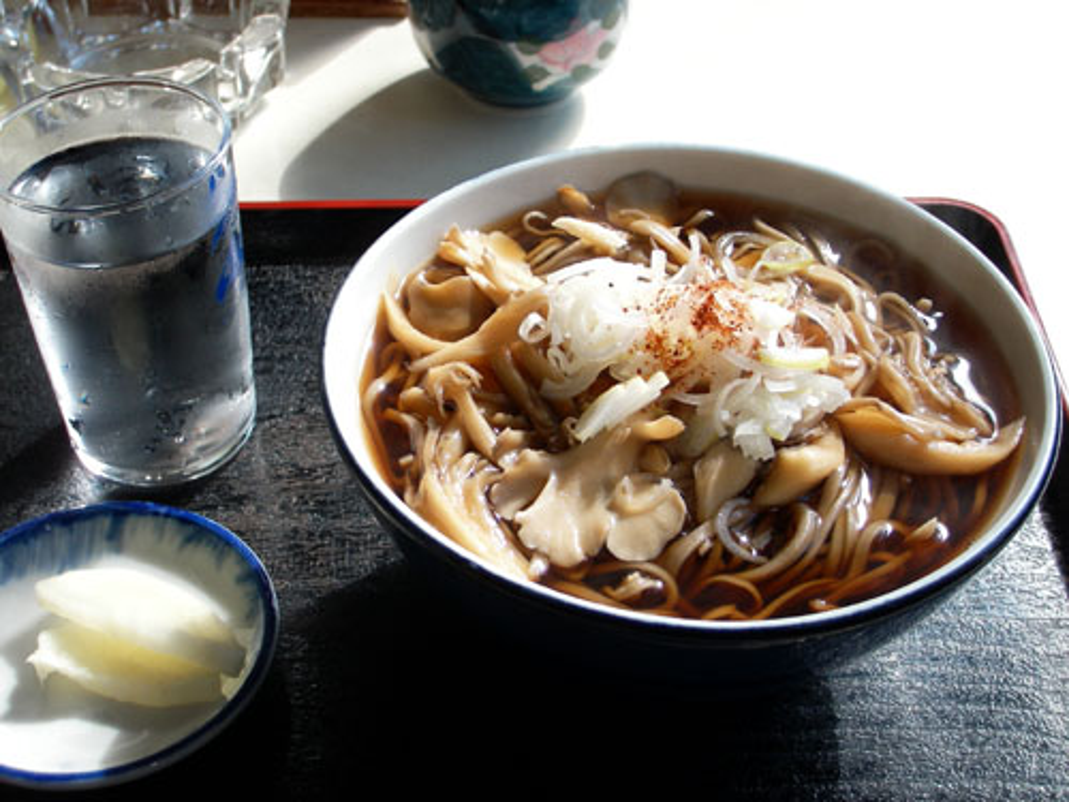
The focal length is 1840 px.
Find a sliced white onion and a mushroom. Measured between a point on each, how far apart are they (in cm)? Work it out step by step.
Sliced white onion: at (618, 405), depth ≈ 49.6 cm
Mushroom: at (591, 497), depth ≈ 49.6 cm
Difference in the image plane ≈ 2.6 cm
Depth difference = 49.6 - 49.6 = 0.0 cm
Distance = √(difference in the image plane² + depth difference²) = √(2.6² + 0.0²) = 2.6 cm
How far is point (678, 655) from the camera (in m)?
0.446
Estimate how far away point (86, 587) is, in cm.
50.1
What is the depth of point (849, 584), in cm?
49.1
